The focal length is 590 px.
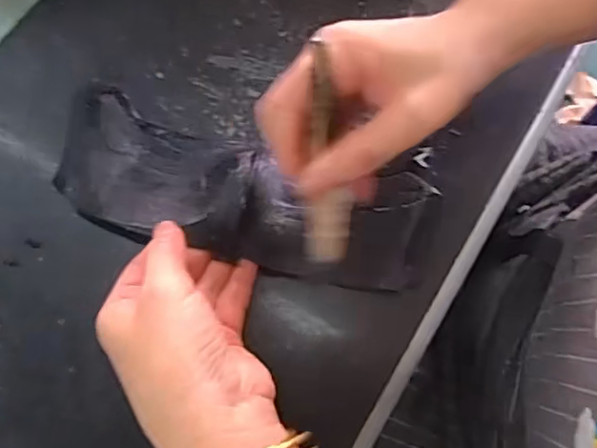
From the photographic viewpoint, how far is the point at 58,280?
0.321 metres

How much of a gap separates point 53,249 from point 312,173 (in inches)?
6.19

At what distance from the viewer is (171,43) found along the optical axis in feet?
1.205

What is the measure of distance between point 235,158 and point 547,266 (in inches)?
8.14

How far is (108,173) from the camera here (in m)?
0.330

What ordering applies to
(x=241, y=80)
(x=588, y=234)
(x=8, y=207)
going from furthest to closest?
1. (x=241, y=80)
2. (x=8, y=207)
3. (x=588, y=234)

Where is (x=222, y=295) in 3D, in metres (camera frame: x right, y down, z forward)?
(-0.039, 0.037, 0.306)

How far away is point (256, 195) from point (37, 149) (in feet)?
0.425

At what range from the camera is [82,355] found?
31.2cm

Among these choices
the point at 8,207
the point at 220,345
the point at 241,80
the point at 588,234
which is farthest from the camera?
the point at 241,80

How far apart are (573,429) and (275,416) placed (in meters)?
0.117

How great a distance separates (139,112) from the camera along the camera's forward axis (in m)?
0.347

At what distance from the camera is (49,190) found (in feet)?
1.094

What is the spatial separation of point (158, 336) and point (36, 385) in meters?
0.113

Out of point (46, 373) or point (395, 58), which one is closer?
point (395, 58)

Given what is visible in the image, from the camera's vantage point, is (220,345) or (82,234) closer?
(220,345)

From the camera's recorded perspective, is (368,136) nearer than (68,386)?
Yes

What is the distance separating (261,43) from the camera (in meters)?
0.371

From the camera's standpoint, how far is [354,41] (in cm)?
25.3

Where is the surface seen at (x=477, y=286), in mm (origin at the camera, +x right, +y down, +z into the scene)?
(125, 44, 417)

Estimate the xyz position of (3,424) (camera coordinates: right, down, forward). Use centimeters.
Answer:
(-14.6, 9.9, 29.4)

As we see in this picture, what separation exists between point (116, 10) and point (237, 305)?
20.4 cm

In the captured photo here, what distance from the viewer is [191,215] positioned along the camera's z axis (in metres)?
0.319
